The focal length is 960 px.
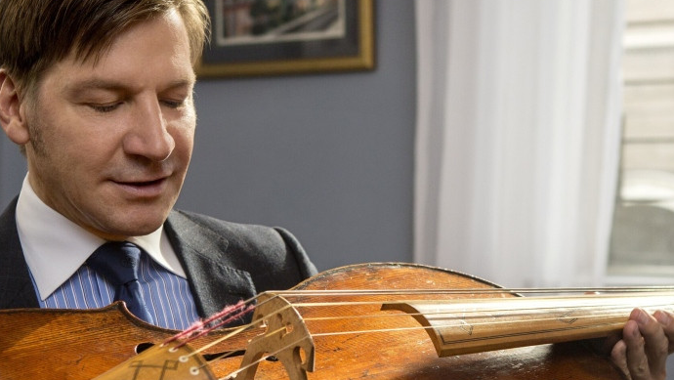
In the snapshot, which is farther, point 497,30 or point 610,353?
point 497,30

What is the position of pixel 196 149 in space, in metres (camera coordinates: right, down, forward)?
(-0.40, -0.11, 2.75)

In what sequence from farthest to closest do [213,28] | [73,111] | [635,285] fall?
[213,28]
[635,285]
[73,111]

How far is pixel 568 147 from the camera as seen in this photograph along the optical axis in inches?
92.0

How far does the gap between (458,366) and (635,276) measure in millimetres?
1547

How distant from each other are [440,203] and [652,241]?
1.83ft

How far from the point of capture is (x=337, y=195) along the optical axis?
261cm

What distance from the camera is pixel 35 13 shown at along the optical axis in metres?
1.02

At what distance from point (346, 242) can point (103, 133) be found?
161 centimetres

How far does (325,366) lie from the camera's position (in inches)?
36.6

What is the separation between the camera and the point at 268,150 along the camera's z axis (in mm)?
2679

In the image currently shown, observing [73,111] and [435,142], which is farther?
[435,142]

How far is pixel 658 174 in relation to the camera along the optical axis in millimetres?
2481

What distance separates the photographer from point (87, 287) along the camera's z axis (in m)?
1.09

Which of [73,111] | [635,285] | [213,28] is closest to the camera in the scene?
[73,111]

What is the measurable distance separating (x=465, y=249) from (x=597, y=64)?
1.79 feet

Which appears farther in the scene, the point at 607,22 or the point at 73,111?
the point at 607,22

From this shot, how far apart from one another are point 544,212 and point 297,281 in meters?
1.12

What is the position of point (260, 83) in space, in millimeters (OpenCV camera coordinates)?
(-216, -299, 2700)

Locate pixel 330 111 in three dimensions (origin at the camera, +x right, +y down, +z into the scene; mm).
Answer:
(-18, -213, 2626)

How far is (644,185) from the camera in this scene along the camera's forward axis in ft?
8.18

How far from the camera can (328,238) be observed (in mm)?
2609

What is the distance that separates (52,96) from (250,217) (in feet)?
5.50
